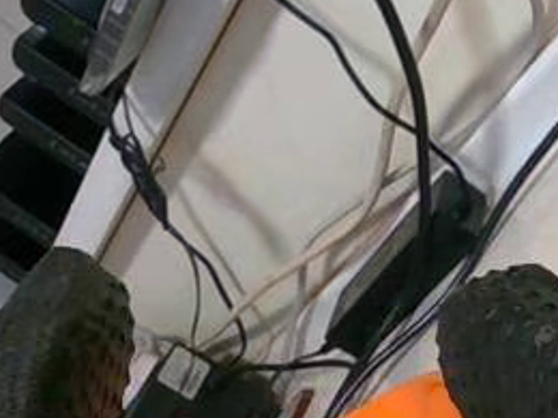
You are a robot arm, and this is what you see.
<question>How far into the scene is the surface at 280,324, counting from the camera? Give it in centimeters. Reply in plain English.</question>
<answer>The distance from the camera to the surface at 280,324 is 66.6 centimeters.</answer>
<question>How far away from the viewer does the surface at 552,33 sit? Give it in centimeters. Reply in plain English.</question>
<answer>The surface at 552,33 sits 46.8 centimeters from the camera.</answer>
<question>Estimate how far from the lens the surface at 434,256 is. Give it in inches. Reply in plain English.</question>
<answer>The surface at 434,256 is at a depth of 19.8 inches.</answer>
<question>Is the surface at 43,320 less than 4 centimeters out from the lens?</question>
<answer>no</answer>
